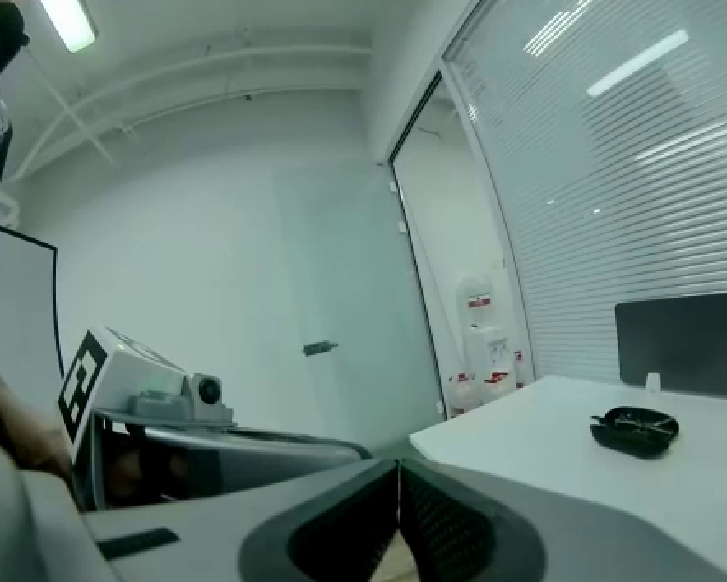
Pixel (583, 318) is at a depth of 22.9 in.
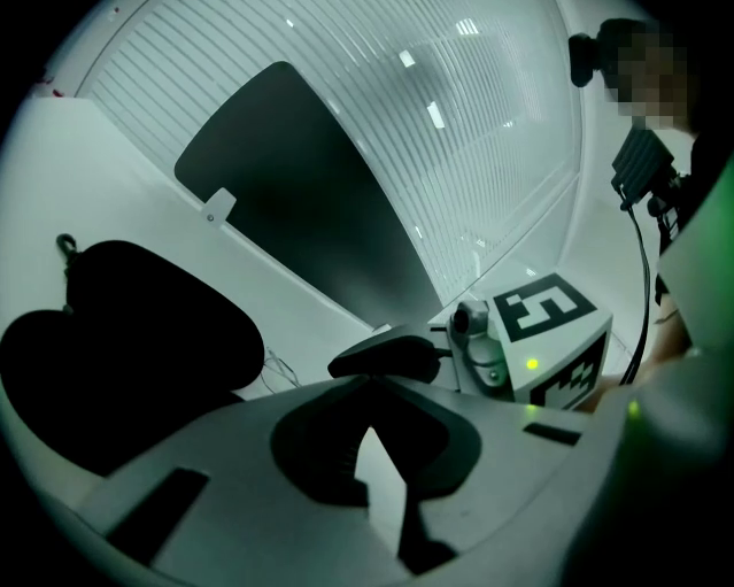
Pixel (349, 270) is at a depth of 14.6 in.
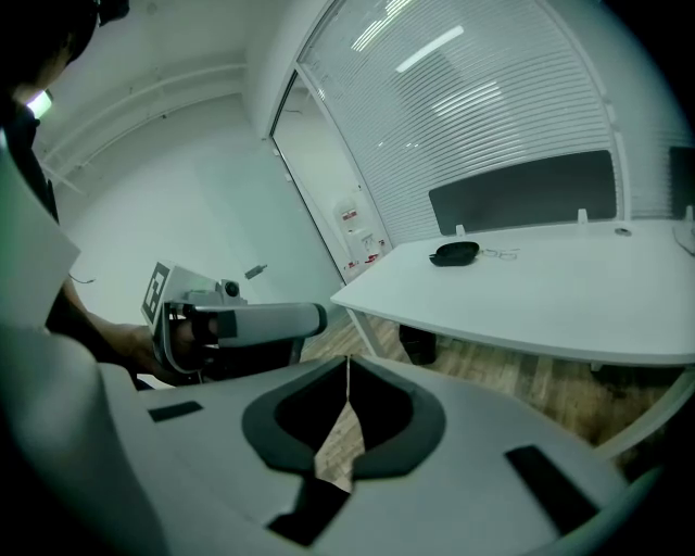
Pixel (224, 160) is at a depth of 45.3 in.
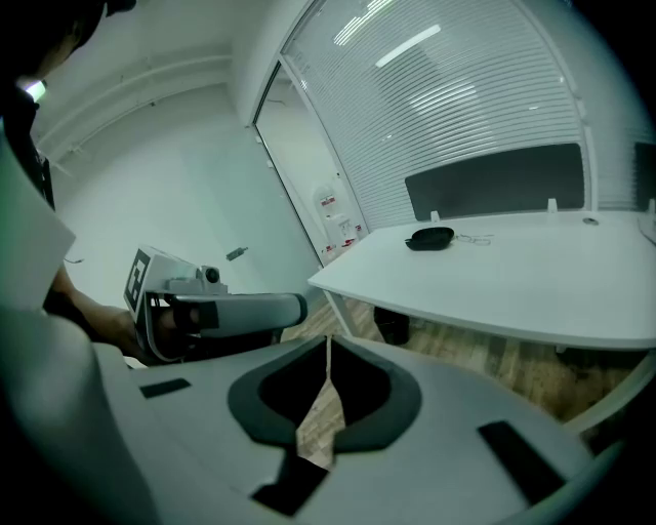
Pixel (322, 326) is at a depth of 57.1 in.
